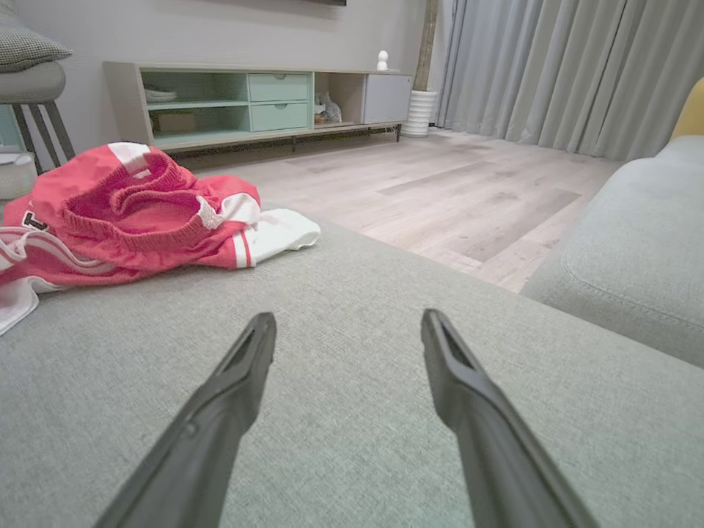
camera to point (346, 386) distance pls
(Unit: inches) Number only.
7.9
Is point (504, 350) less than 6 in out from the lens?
No
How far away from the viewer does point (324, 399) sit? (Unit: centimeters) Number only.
19.3
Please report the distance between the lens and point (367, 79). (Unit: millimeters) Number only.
2542
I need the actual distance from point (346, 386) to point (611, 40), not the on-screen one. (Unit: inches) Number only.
146.2
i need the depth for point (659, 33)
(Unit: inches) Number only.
102.9
